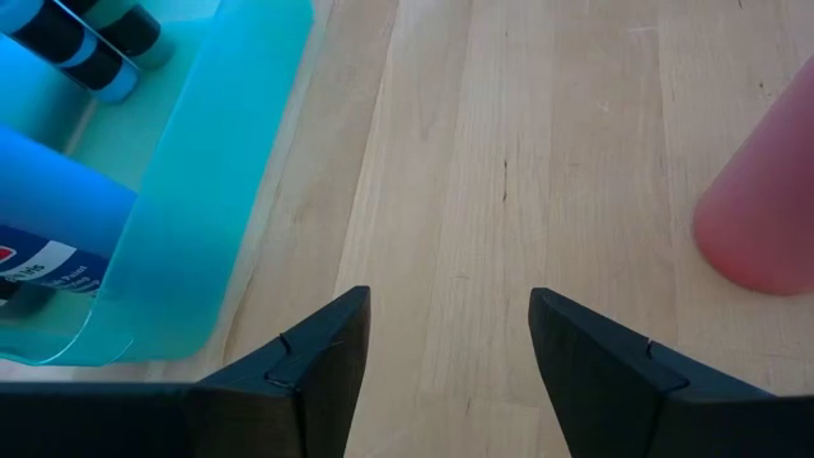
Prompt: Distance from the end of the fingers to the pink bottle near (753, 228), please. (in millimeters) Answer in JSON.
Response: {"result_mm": 99}

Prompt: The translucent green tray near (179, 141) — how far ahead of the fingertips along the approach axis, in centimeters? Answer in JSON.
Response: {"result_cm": 7.5}

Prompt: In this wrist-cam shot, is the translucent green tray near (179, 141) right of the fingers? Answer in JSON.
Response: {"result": false}

